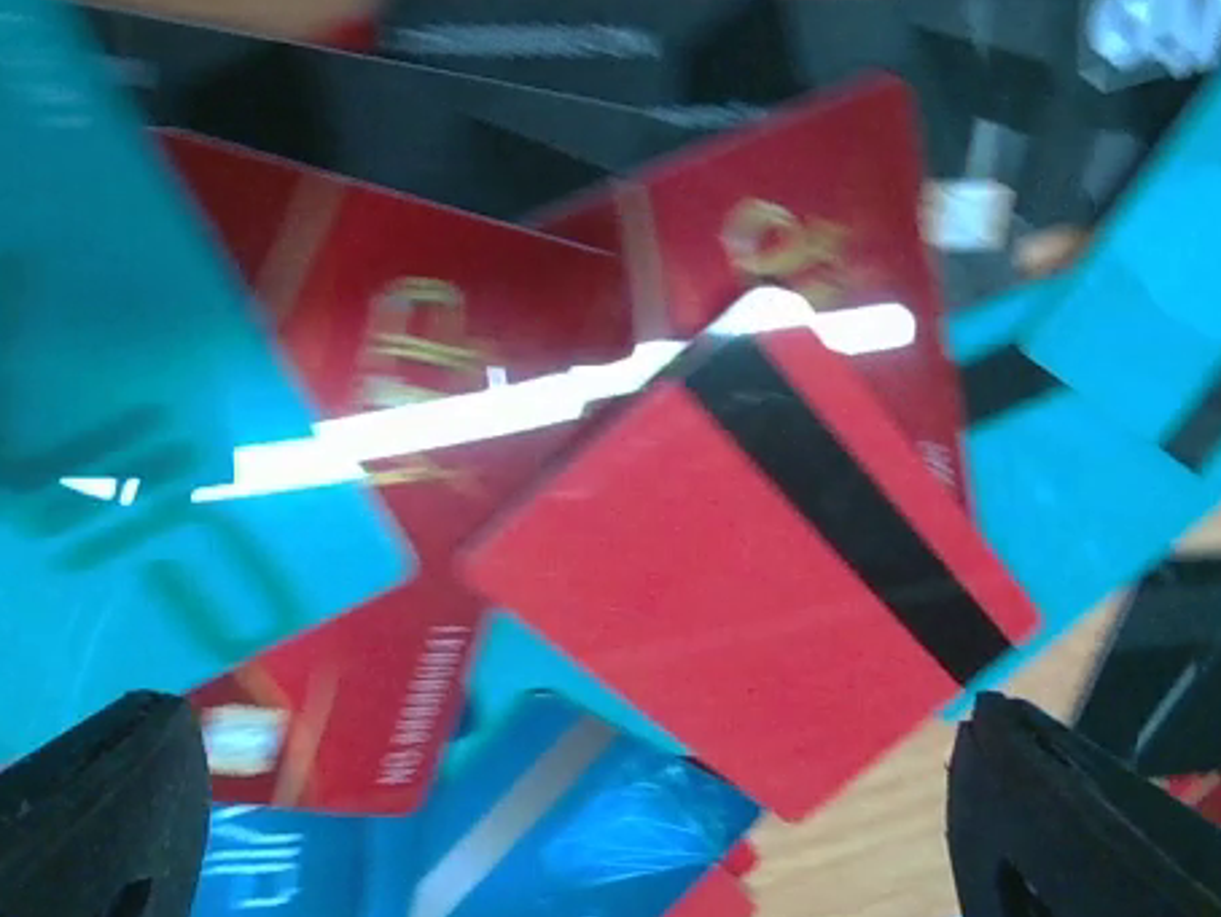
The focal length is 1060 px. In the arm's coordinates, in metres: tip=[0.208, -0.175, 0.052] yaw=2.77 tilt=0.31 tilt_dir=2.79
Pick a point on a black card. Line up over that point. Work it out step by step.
Black card: at (485, 146)
Going straight down, the gripper lands at: (476, 513)
Offset right in the image ≈ 0.002 m
Offset up in the image ≈ 0.046 m
Image right, in the arm's axes = (cos(yaw), sin(yaw)) = (cos(2.77), sin(2.77)) = (-0.932, 0.363)
Image up, in the arm's axes = (-sin(yaw), cos(yaw)) = (-0.363, -0.932)
Move = offset right · image right + offset up · image up = 0.002 · (-0.932, 0.363) + 0.046 · (-0.363, -0.932) = (-0.019, -0.042) m
New position = tip + move = (0.208, -0.175) + (-0.019, -0.042) = (0.189, -0.217) m
Distance to move = √((-0.019)² + (-0.042)²) = 0.046 m
Lined up to begin with (within 0.02 m)? 0.046 ≥ 0.02, so no
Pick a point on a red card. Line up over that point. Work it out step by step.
Red card: at (402, 299)
Going straight down, the gripper lands at: (476, 513)
Offset right in the image ≈ -0.007 m
Offset up in the image ≈ 0.029 m
Image right, in the arm's axes = (cos(yaw), sin(yaw)) = (cos(2.77), sin(2.77)) = (-0.932, 0.363)
Image up, in the arm's axes = (-sin(yaw), cos(yaw)) = (-0.363, -0.932)
Move = offset right · image right + offset up · image up = -0.007 · (-0.932, 0.363) + 0.029 · (-0.363, -0.932) = (-0.004, -0.030) m
New position = tip + move = (0.208, -0.175) + (-0.004, -0.030) = (0.204, -0.205) m
Distance to move = √((-0.004)² + (-0.030)²) = 0.030 m
Lined up to begin with (within 0.02 m)? 0.030 ≥ 0.02, so no
